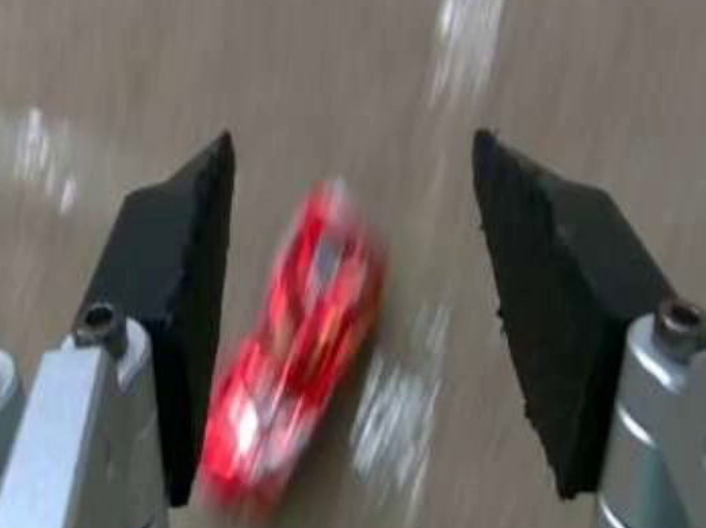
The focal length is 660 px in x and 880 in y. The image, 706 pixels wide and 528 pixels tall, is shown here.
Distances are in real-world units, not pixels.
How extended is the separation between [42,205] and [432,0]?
0.319m

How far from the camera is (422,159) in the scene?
0.457m

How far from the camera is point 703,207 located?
423mm

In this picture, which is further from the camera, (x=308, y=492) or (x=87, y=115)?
(x=87, y=115)

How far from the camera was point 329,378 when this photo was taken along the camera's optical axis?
0.389m

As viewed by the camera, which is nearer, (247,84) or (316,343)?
(316,343)

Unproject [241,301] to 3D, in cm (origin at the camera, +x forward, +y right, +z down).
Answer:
(43.2, -7.3, 1.7)

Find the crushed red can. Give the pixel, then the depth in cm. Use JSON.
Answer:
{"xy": [300, 347], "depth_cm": 38.6}

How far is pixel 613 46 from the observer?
47.3 centimetres

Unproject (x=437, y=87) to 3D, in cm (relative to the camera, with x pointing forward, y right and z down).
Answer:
(47.6, 6.0, -9.7)

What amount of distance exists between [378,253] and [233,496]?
146 millimetres

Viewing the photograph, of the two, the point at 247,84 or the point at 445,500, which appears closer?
the point at 445,500

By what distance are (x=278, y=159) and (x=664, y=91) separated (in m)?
0.267

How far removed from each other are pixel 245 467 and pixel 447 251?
0.163m

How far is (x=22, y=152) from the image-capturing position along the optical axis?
0.496 m

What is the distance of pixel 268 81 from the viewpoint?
0.496 metres

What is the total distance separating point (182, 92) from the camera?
0.502m

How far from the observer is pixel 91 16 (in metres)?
0.542
